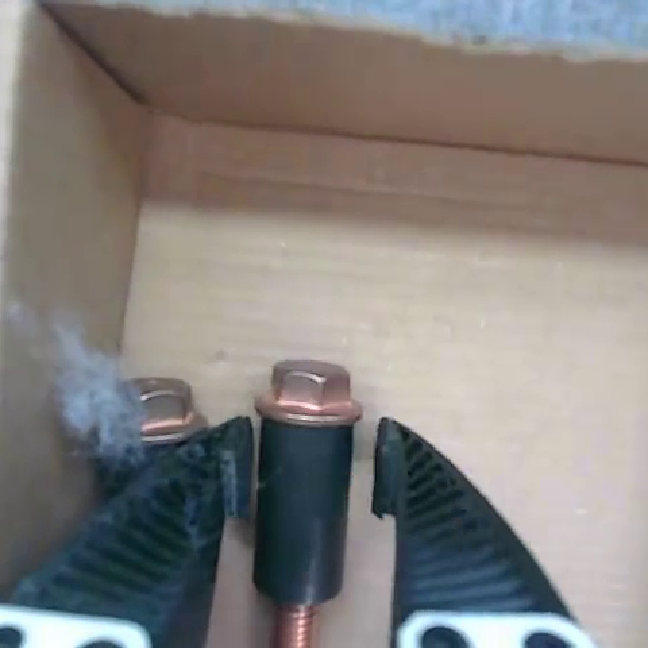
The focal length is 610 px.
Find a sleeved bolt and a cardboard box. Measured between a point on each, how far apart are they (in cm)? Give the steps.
Sleeved bolt: pixel (303, 520), depth ≈ 10.9 cm
Cardboard box: pixel (397, 176), depth ≈ 12.6 cm
Difference across the image ≈ 6.9 cm
Depth difference = 12.6 - 10.9 = 1.7 cm
Distance = √(difference across the image² + depth difference²) = √(6.9² + 1.7²) = 7.1 cm
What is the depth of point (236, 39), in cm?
8.2
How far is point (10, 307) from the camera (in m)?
0.076
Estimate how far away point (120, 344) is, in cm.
12.4
